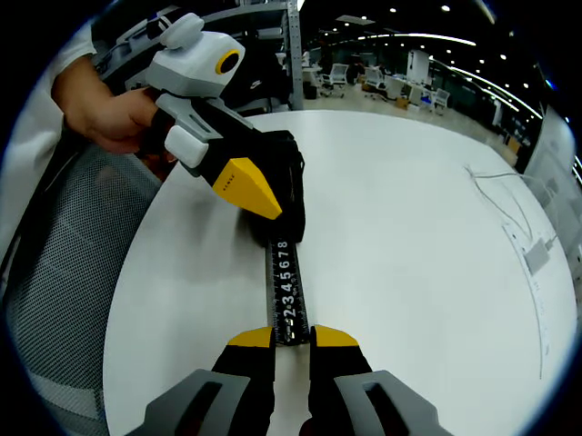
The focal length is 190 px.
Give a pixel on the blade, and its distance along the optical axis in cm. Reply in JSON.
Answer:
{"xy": [285, 291], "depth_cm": 12.5}

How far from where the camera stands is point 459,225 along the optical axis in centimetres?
18.4

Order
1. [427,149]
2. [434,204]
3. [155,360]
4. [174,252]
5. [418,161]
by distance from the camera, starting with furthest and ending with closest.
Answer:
[427,149], [418,161], [434,204], [174,252], [155,360]

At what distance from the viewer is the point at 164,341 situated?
0.116m

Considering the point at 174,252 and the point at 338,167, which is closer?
the point at 174,252

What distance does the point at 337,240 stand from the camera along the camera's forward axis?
177 mm

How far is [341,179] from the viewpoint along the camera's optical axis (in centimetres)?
23.5

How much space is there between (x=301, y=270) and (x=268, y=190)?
0.070 m

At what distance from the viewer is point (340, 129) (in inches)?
13.63

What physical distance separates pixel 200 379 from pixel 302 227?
0.455 feet

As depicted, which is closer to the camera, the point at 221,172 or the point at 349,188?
the point at 221,172

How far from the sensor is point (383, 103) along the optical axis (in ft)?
8.975

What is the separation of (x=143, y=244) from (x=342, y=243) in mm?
225

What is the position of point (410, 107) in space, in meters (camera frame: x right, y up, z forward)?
(2.202, 2.327, 2.572)

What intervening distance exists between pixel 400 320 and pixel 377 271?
0.048m

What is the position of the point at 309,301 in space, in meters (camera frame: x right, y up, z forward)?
(0.013, -0.054, 0.142)

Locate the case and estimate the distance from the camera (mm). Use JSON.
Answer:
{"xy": [285, 187], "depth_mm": 154}

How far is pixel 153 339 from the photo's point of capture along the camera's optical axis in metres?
0.115

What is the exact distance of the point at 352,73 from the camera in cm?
319.4
